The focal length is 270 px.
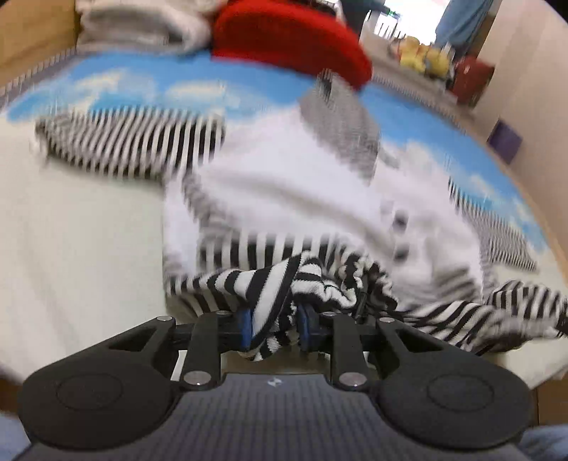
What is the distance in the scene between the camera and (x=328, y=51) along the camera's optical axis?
72.5 centimetres

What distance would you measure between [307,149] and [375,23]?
2.17m

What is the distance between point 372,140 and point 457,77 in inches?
57.91

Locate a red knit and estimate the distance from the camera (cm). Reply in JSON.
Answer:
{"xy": [290, 39], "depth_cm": 69.6}

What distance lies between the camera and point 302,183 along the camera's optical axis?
0.30 metres

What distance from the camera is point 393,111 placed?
81.4 cm

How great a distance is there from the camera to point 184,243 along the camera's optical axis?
0.24m

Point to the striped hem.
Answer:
[269,283]

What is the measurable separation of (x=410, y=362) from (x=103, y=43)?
1.16 m

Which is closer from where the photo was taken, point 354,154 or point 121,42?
point 354,154

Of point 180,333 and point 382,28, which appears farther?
point 382,28

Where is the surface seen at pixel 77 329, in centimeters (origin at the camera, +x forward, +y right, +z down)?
(16.7, -16.9, 7.9)

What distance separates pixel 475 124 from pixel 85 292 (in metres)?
2.01

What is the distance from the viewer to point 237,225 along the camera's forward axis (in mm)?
253

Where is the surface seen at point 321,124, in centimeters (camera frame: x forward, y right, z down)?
(49.3, 8.8, -22.5)

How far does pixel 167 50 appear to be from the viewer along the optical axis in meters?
0.67

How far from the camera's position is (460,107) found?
4.114ft

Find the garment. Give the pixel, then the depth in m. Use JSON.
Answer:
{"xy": [294, 198], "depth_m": 0.276}

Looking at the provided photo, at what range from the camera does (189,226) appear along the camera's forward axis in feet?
0.85

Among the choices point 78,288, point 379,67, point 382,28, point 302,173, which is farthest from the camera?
point 382,28
